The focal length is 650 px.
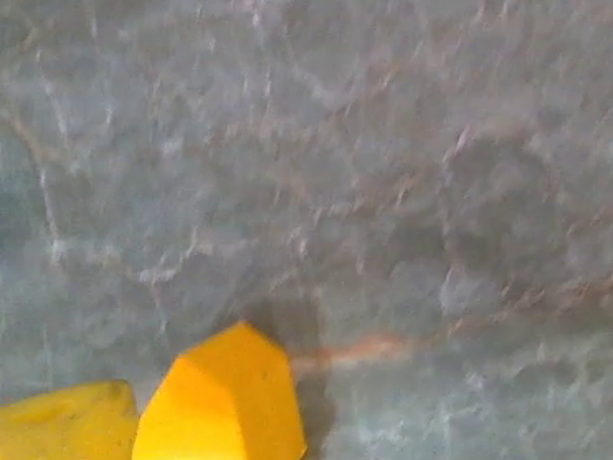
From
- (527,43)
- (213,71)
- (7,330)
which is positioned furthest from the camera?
(7,330)

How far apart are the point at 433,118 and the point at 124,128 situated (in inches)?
2.98

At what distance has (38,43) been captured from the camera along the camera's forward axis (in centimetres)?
16.8

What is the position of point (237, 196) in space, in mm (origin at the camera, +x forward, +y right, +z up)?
(155, -16, 8)

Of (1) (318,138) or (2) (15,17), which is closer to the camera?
(1) (318,138)

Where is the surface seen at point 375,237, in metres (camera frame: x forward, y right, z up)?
(0.146, 0.016, -0.002)

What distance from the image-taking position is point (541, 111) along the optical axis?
5.26 inches

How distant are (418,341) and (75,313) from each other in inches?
3.36

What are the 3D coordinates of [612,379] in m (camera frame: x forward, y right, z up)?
(0.133, 0.065, -0.032)

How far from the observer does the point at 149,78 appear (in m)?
0.160

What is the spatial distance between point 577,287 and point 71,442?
10.0 cm

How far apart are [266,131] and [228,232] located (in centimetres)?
2.5

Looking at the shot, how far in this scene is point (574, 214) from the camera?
13.3 cm

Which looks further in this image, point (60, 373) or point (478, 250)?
point (60, 373)

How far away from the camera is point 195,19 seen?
156 millimetres

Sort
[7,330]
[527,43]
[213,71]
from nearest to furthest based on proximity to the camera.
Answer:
[527,43] < [213,71] < [7,330]

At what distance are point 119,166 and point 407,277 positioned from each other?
2.96 inches

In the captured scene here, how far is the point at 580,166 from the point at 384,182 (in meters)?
0.043

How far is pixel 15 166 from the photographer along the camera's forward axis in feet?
0.565

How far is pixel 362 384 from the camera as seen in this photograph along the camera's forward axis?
149 mm

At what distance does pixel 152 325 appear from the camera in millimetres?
164

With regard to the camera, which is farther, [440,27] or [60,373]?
[60,373]

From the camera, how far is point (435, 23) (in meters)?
0.139
